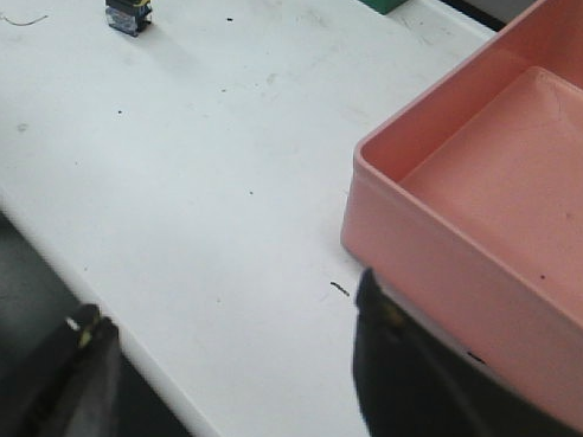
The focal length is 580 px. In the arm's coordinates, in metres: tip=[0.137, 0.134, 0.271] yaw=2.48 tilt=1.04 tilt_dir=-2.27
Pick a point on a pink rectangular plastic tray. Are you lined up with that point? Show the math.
Pink rectangular plastic tray: at (476, 205)
Where the gripper would land if lowered straight down: below the picture
Gap right in the picture ≈ 0.208 m
Gap up in the picture ≈ 0.224 m
Picture right, in the arm's axes = (cos(yaw), sin(yaw)) = (cos(2.48), sin(2.48)) = (-0.789, 0.614)
Picture up, in the arm's axes = (-sin(yaw), cos(yaw)) = (-0.614, -0.789)
Move = gap right × picture right + gap up × picture up = 0.208 × (-0.789, 0.614) + 0.224 × (-0.614, -0.789) = (-0.302, -0.049) m
Target = tip + move = (0.137, 0.134) + (-0.302, -0.049) = (-0.165, 0.085) m
Distance to move = √((-0.302)² + (-0.049)²) = 0.306 m
Lined up (within 0.02 m)? 0.306 ≥ 0.02, so no
